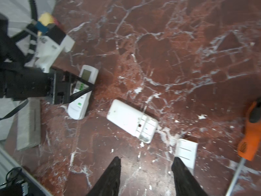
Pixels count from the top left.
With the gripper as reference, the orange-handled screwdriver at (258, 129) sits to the right.
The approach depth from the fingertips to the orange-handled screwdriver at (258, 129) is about 7.2 cm.
